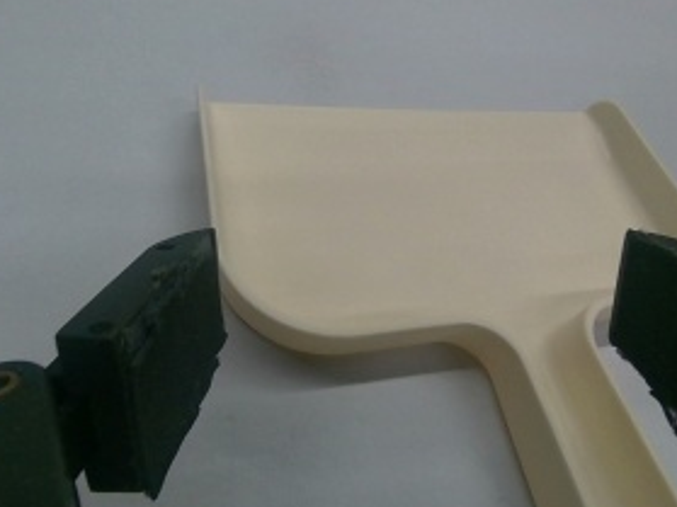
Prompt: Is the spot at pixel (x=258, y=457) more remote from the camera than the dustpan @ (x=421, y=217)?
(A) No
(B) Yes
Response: A

